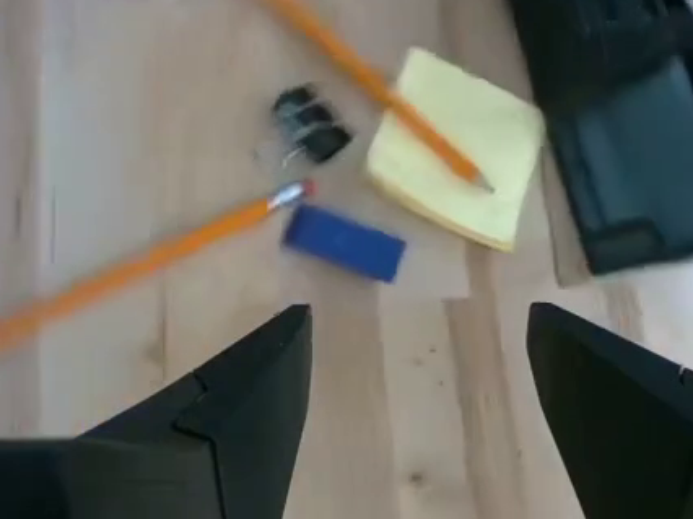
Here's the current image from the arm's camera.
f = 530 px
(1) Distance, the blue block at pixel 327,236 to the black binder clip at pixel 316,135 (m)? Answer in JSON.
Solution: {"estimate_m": 0.043}
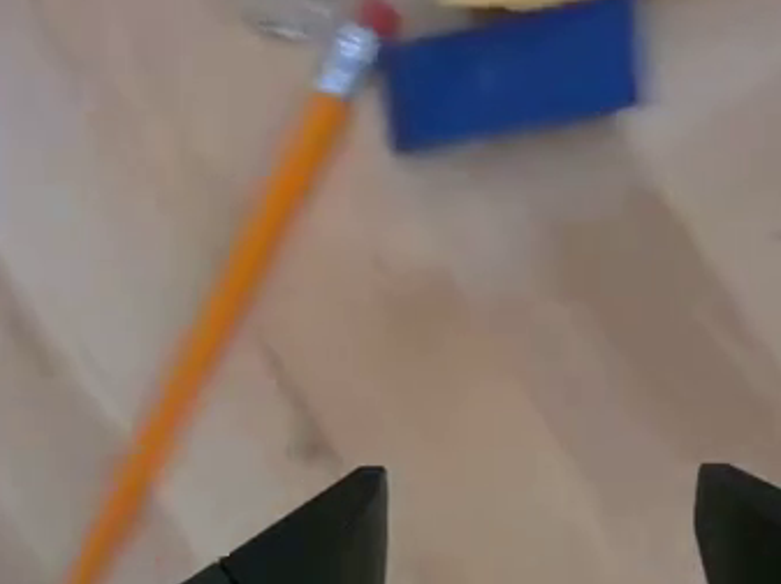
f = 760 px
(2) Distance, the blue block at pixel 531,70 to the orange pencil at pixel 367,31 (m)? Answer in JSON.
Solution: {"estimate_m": 0.035}
